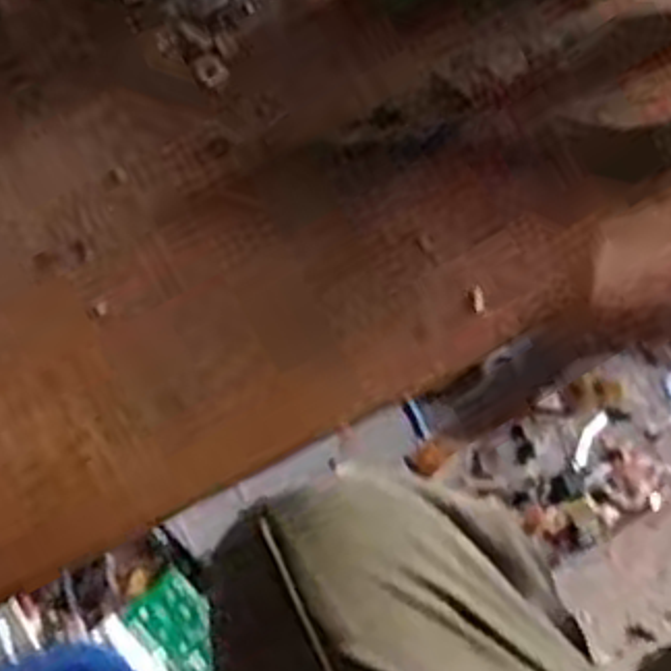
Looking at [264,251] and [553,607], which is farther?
[553,607]

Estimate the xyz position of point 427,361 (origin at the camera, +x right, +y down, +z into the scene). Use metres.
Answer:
(0.028, 0.008, 0.395)

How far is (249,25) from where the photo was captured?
43.2 centimetres

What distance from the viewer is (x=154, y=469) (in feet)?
1.300

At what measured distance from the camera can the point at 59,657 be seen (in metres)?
0.729

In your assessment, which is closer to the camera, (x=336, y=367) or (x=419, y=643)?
(x=336, y=367)

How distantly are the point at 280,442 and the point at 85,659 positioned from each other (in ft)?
1.243

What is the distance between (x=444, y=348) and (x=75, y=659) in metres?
0.412

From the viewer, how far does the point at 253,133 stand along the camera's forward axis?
420 mm

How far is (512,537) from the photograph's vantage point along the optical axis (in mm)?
627

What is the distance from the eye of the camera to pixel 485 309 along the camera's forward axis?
395 mm

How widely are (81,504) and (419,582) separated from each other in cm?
20.3

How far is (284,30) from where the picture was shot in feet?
1.406

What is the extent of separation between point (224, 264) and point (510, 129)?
100 millimetres

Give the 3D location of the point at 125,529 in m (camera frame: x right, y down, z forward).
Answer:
(-0.062, 0.057, 0.397)

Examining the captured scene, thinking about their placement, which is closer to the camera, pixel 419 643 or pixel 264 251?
pixel 264 251

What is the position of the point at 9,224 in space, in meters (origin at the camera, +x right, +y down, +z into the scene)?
(-0.102, -0.035, 0.419)

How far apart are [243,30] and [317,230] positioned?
0.251 feet

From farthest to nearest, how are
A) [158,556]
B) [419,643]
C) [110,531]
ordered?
[158,556]
[419,643]
[110,531]

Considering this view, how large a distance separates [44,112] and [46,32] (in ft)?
0.097

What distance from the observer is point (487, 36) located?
1.353 feet

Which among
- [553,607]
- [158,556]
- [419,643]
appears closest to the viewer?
[419,643]

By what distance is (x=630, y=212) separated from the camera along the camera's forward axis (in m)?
0.400
